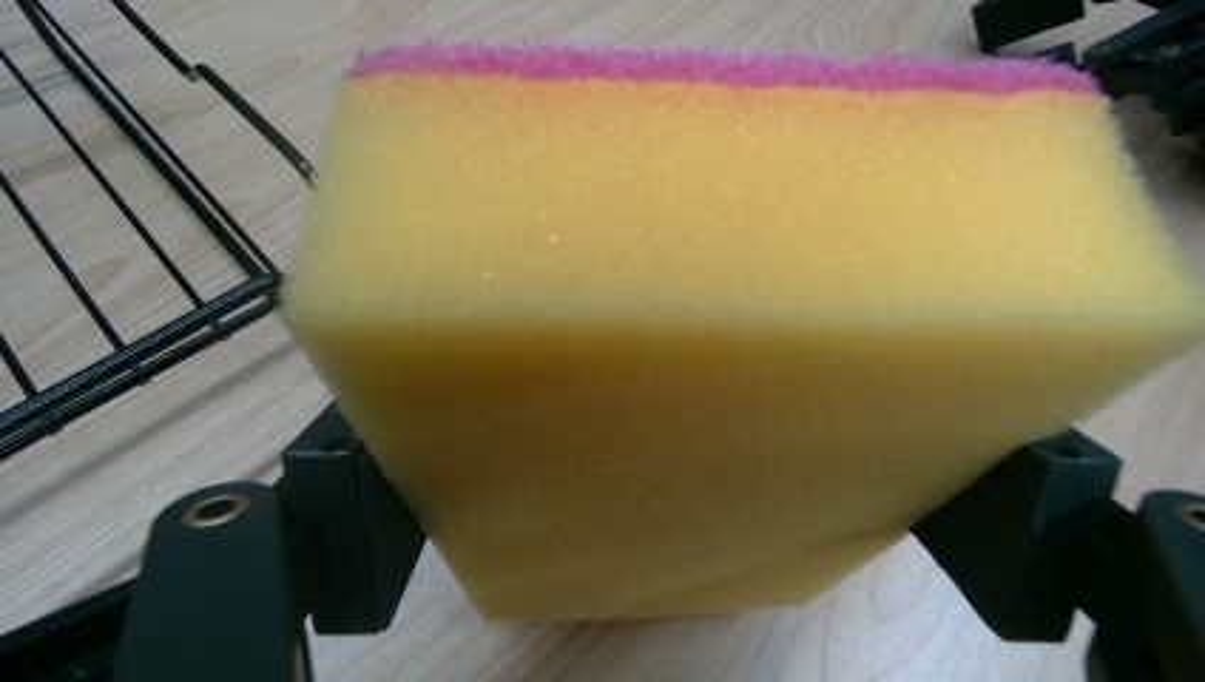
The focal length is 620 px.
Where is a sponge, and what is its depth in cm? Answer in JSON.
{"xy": [740, 325], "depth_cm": 3.9}
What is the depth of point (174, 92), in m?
0.231
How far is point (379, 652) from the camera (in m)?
0.136
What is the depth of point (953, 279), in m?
0.040
